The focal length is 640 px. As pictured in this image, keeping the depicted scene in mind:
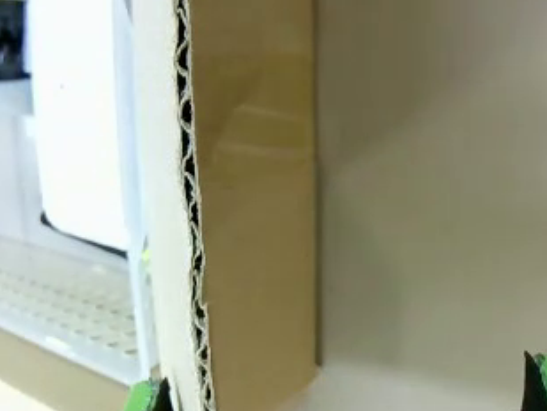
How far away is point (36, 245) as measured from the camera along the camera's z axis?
419 mm

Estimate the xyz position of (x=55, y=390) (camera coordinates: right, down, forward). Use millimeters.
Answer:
(-104, 86, 285)

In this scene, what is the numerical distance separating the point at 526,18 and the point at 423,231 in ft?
0.31

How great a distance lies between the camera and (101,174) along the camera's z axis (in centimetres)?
33.5

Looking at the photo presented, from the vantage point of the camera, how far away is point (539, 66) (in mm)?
219

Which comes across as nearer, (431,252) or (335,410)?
(431,252)

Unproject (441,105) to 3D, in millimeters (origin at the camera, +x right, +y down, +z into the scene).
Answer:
(65, -40, 245)

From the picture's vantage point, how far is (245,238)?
0.760 feet

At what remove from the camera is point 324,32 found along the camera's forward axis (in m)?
0.27

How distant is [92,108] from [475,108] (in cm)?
19.1

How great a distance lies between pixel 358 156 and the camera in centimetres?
27.1

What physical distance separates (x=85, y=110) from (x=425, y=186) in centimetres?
17.8

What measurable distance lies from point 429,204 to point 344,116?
5.2cm

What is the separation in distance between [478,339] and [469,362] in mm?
12

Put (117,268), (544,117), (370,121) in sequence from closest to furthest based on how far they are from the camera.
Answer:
(544,117), (370,121), (117,268)

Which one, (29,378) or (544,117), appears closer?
(544,117)

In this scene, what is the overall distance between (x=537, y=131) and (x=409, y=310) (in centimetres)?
9.6

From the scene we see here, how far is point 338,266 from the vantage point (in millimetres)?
289

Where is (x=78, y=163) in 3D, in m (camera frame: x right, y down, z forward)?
(-0.106, -0.023, 0.341)

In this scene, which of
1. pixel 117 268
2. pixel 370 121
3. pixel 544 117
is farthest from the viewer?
pixel 117 268

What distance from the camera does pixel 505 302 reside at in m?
0.25

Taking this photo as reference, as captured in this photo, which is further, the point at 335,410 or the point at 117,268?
the point at 117,268

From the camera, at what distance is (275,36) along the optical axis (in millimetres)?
240
